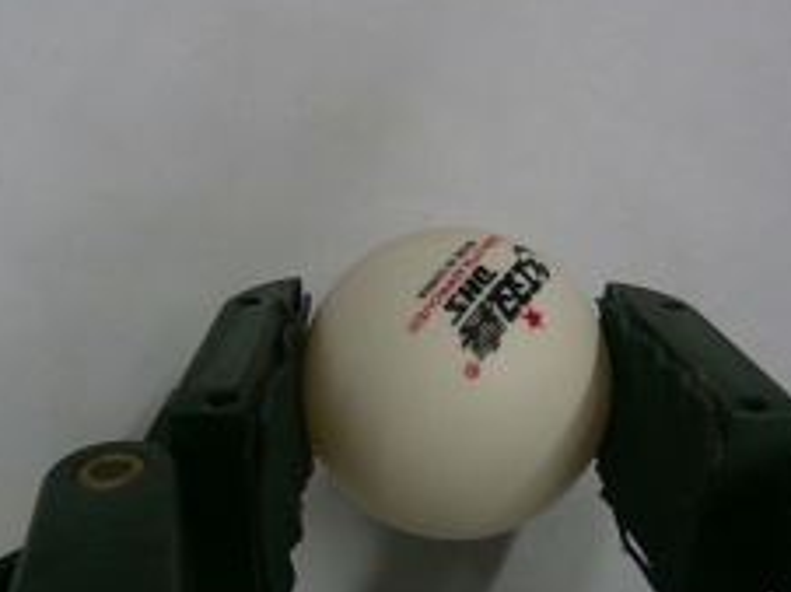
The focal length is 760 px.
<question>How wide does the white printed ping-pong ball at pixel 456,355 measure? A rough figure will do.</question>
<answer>3 cm</answer>
